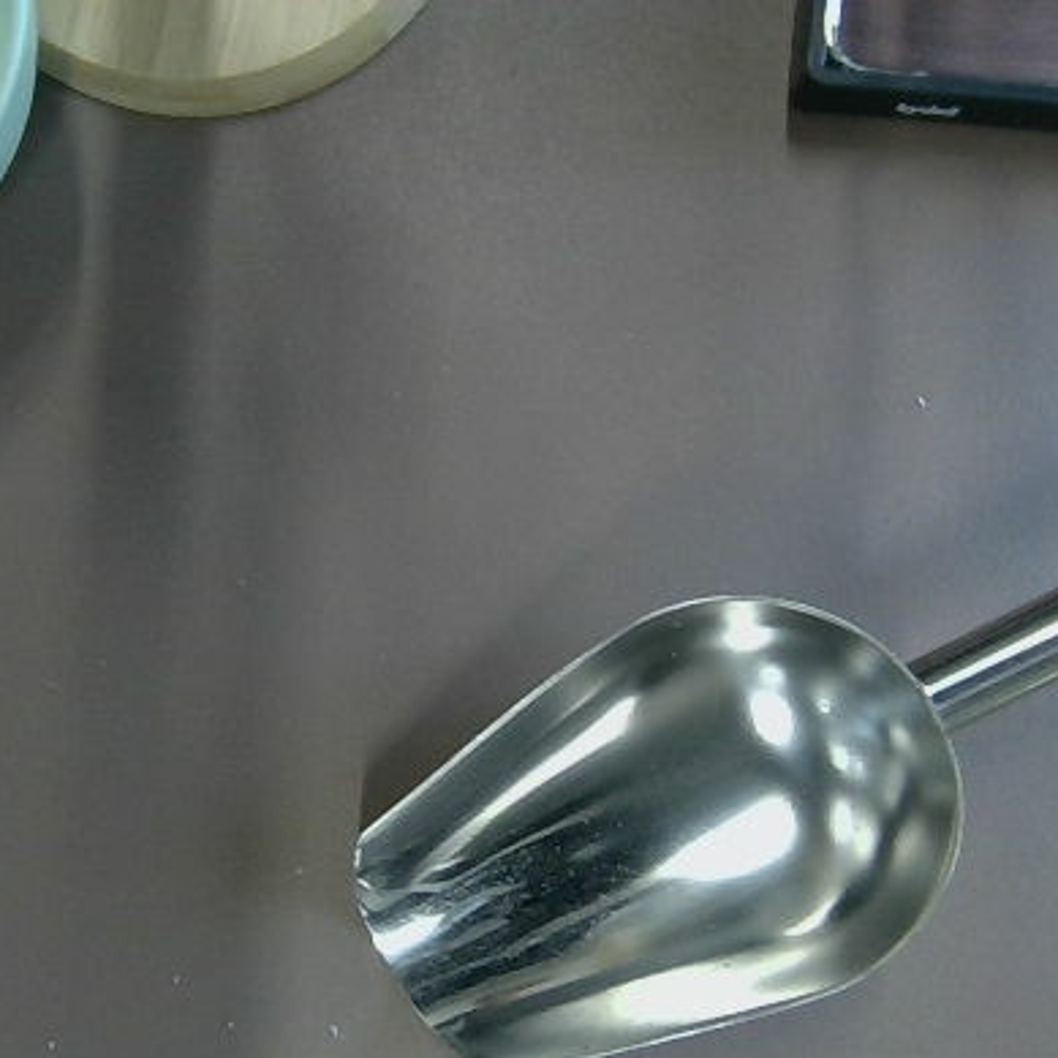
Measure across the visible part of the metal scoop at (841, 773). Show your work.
True size ≈ 8.4 cm
Edges: (796, 605), (890, 954)
Size in the image = √((890 − 796)² + (954 − 605)²) = 361 px
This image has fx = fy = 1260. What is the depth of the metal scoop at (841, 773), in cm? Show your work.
Depth = focal length × true size / size in the image = 1260 × 8.4 / 361 = 29.3 cm
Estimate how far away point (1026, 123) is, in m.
0.324
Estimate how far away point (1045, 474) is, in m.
0.328
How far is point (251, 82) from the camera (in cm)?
32.2
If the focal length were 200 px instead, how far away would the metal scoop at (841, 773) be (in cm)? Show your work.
Depth = focal length × true size / size in the image = 200 × 8.4 / 361 = 4.7 cm
